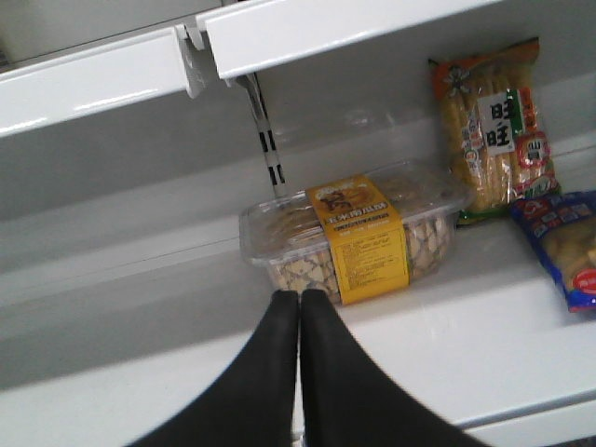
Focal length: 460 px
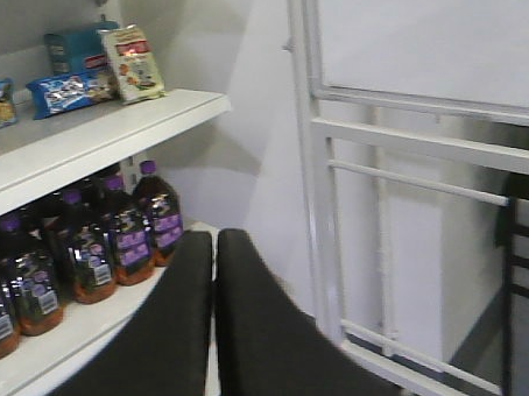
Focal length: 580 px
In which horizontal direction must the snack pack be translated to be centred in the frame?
right

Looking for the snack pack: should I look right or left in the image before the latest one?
right

